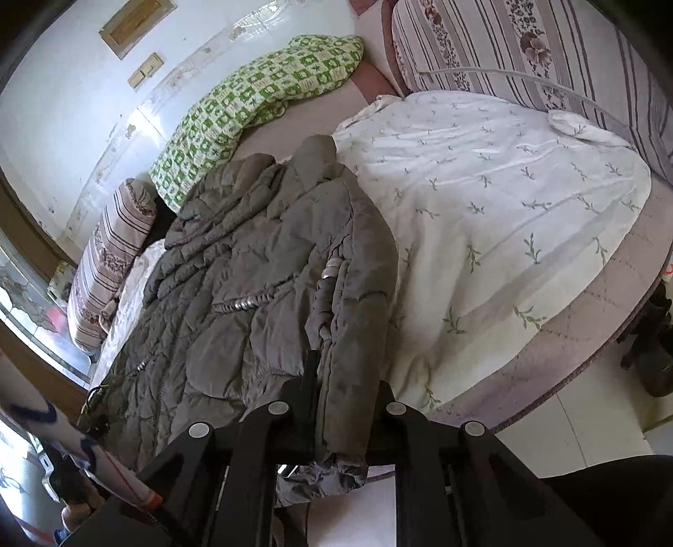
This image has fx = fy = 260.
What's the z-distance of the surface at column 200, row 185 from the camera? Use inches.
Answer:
About 20.1 inches
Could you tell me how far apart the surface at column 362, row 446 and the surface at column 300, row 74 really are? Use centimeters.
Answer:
About 74.7 centimeters
